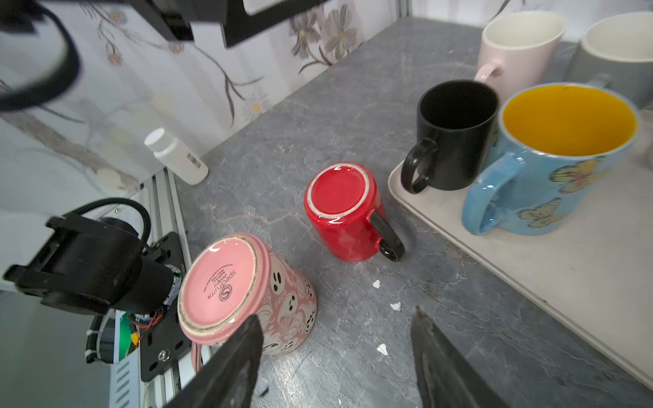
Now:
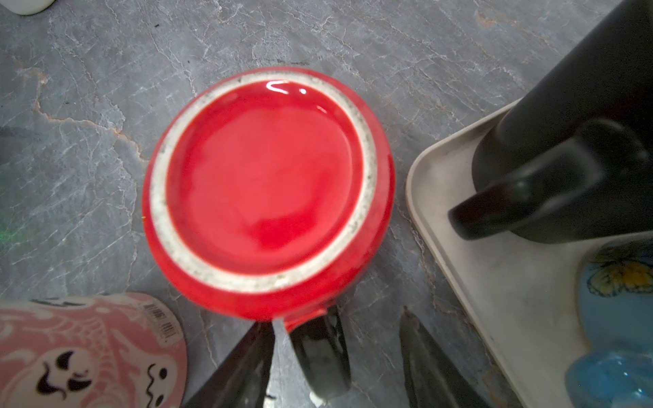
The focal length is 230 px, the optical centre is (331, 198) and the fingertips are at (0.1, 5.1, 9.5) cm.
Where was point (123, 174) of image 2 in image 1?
[261, 231]
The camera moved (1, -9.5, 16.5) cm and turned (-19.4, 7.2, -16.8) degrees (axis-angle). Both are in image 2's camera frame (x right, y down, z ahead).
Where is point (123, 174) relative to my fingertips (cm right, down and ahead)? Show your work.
Same point in image 1: (261, 231)
Lens distortion: small
With the camera's turn undone = (261, 231) rotated by (19.4, -7.2, 16.8) degrees = (231, 125)
Parallax in x = 231 − 123 = 108 px
Pixels from centre = 231 − 331 = -100 px
Depth = (focal length × move right − pixels from centre × move ahead) / parallax = (230 × 1 − (-100) × 16.5) / 108 = (230 − (-1650)) / 108 = 1880 / 108 = 17.4 cm
Right of the camera ≈ -15.9 cm
Down from the camera ≈ -1.7 cm
From the fingertips = (right, down, depth) − fingertips = (-15.9, -1.7, 17.4) − (0.1, 5.1, 9.5) = (-16.0, -6.8, 7.9) cm
Between the fingers? no
